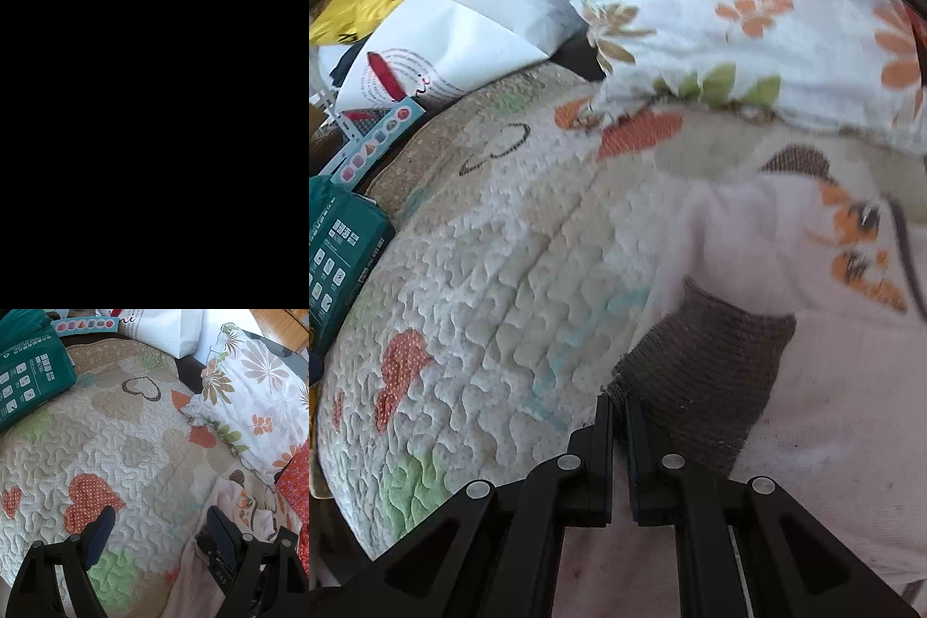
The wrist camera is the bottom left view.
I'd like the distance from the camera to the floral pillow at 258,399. 31.9 centimetres
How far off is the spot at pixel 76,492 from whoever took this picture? 18.4 centimetres
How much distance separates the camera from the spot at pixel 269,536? 28.2 centimetres
